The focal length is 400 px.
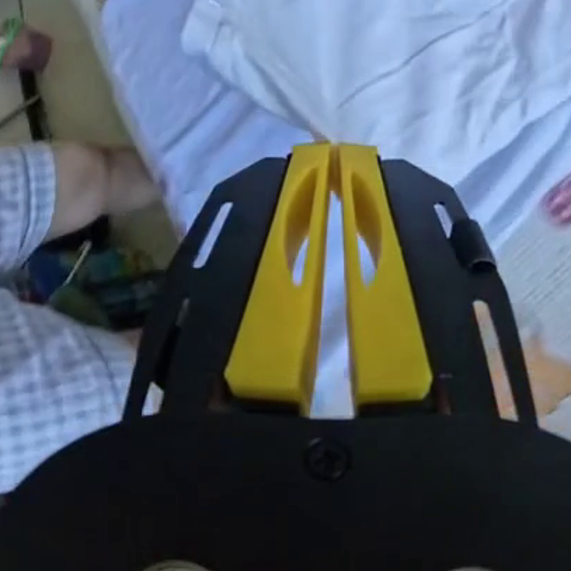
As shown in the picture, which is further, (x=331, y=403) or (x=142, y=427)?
(x=331, y=403)

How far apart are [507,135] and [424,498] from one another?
23.1cm

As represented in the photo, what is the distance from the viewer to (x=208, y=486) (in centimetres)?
5.4

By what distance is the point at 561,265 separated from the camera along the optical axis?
22.3 cm

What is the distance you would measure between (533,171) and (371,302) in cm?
21.3

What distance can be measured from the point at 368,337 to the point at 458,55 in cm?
22.7

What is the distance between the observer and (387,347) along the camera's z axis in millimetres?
70

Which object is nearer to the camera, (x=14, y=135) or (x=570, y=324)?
(x=570, y=324)

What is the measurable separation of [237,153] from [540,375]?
0.313 meters

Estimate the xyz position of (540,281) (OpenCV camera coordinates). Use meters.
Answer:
(0.168, 0.007, 0.233)

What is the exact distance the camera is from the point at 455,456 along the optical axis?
0.172 feet

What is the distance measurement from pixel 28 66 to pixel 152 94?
5.269 feet

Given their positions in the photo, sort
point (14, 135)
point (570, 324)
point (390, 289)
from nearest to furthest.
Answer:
point (390, 289) → point (570, 324) → point (14, 135)

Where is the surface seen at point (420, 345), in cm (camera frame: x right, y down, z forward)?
(2.3, 1.2, 6.9)

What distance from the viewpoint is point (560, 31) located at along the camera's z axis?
17.6cm

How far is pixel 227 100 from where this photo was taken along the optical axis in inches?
13.68

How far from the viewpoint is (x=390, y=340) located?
71 mm

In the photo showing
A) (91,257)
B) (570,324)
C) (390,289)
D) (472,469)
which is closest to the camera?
(472,469)

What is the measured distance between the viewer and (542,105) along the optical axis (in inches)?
7.57

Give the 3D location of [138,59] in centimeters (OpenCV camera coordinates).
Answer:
(-19.6, -26.7, 42.4)

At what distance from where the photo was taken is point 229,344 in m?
0.074

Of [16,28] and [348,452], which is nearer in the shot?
[348,452]
